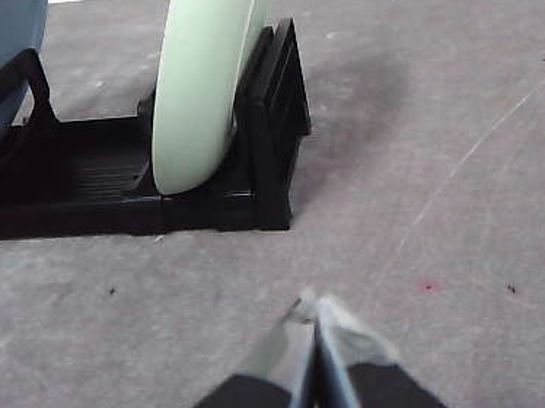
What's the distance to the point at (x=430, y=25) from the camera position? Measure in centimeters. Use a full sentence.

Measured from the camera, the point at (x=430, y=25) is 56.2 centimeters away.

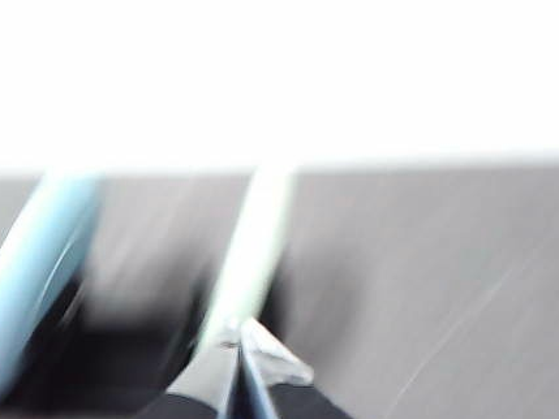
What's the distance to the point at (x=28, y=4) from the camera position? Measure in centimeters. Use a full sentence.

Measured from the camera, the point at (x=28, y=4) is 74.1 centimeters away.

